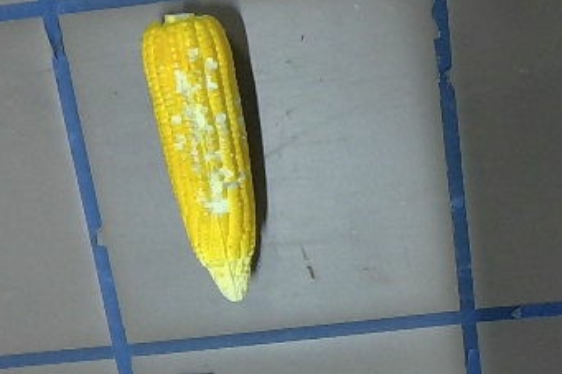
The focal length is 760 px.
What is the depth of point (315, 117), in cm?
48.4
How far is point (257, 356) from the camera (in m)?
0.526
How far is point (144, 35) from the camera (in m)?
0.442
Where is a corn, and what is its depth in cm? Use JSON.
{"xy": [188, 66], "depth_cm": 42.9}
